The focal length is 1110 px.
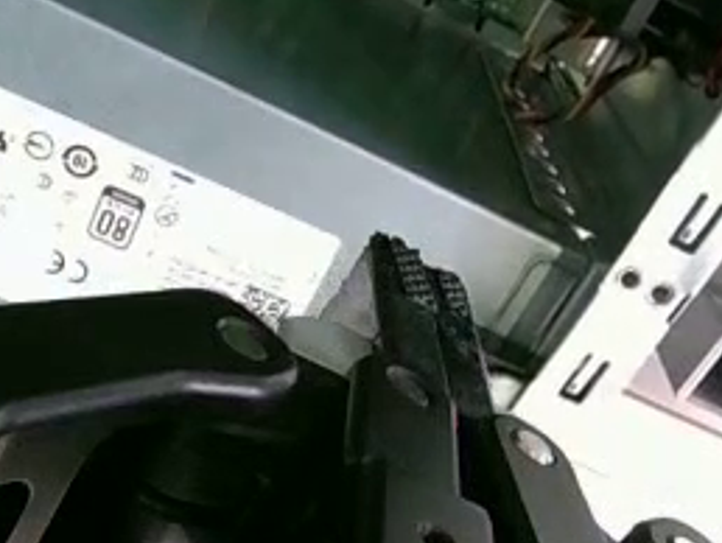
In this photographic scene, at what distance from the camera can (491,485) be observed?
118 millimetres

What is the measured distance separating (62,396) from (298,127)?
12.6cm

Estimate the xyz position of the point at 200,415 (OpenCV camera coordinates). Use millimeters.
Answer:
(-16, 14, 108)

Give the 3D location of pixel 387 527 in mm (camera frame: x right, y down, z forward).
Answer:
(2, 21, 90)

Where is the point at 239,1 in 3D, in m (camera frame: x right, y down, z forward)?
(-0.028, -0.061, 0.259)

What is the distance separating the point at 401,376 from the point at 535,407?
0.100 meters

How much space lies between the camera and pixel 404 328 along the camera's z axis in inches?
5.53

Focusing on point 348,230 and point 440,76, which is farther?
point 440,76

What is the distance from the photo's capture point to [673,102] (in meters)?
0.260

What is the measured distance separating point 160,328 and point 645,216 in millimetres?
119

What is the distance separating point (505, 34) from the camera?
1.157 ft

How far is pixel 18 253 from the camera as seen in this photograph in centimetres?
22.3

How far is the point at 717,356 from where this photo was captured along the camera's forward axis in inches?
14.37

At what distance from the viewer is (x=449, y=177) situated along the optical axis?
223 millimetres

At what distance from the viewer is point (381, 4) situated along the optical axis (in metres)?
0.336

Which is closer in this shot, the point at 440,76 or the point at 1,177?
the point at 1,177

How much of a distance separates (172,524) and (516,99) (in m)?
0.208

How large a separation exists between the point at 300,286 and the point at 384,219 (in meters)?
0.022

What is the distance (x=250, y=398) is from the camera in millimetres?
111

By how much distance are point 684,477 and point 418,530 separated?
37.6 cm
